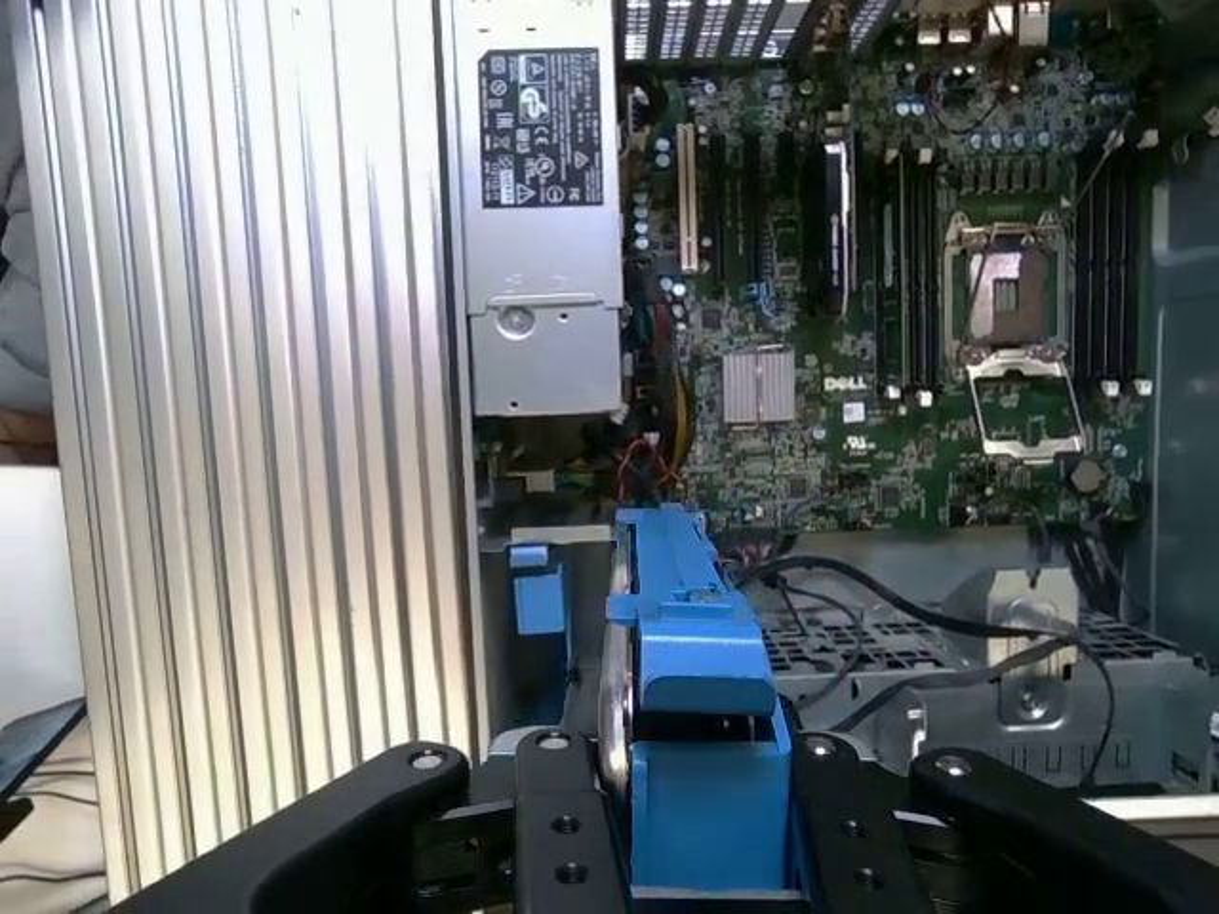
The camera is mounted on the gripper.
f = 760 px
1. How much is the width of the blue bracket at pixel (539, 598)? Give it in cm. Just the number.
2.1
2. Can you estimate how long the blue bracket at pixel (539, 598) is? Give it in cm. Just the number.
4.1
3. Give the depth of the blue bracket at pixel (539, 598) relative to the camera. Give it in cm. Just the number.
34.2
